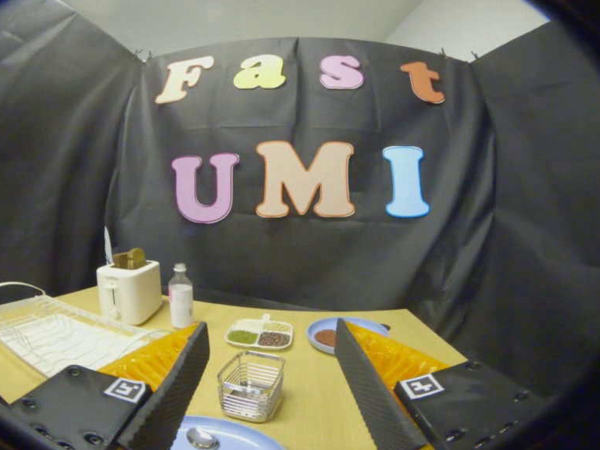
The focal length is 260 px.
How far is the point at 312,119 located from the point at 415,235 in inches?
24.34

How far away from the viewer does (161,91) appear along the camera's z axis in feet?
3.132

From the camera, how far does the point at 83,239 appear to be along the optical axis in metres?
0.769

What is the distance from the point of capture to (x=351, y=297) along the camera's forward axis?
2.873ft

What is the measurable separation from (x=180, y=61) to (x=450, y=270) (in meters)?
1.656

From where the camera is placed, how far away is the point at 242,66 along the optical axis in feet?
3.049

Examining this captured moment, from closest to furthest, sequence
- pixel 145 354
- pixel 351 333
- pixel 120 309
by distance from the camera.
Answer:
pixel 145 354, pixel 351 333, pixel 120 309

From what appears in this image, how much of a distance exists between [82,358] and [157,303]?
1.193ft

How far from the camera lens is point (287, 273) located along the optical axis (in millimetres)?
903

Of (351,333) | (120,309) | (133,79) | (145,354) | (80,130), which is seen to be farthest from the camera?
(133,79)

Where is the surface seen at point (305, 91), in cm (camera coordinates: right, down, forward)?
(3.3, -62.0, 90.5)

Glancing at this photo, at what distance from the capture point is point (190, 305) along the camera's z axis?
559 millimetres

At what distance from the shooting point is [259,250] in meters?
0.911

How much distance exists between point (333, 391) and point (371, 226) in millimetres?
644

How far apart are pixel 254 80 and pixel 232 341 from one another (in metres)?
1.096

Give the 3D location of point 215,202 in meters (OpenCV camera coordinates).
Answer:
(-0.318, -0.097, 0.925)

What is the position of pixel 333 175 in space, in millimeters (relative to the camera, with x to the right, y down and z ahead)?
(123, -202, 892)

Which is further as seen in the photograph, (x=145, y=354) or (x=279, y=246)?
(x=279, y=246)

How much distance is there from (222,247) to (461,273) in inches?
35.97

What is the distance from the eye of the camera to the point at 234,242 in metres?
0.919

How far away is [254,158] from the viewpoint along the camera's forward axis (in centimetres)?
91.7

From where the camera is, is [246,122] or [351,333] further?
[246,122]
